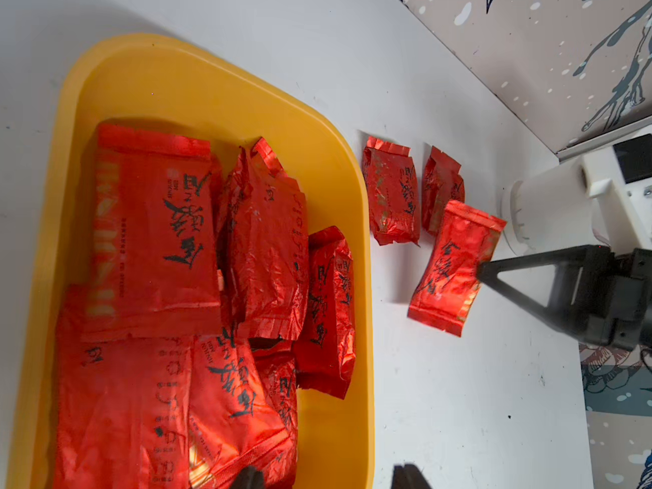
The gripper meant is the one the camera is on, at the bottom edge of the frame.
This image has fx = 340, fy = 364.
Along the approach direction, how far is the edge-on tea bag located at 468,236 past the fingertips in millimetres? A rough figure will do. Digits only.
221
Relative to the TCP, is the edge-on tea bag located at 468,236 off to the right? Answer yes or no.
yes
